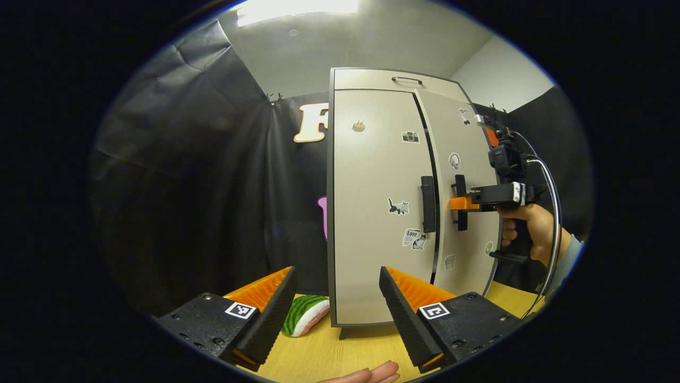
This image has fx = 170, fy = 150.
What depth would a depth sensor at the camera report for the point at x=358, y=150?
40.1 centimetres
If you measured straight from the small handle seen at x=407, y=80 to the beige double-door shoe cabinet seen at x=372, y=213 with a ruler, what would you get?
52.9 centimetres
Depth to the beige double-door shoe cabinet seen at x=372, y=213, please.
38.0 centimetres
For the point at x=299, y=195 and the point at x=342, y=179, how much farther from the camera is the first?
44.3 centimetres
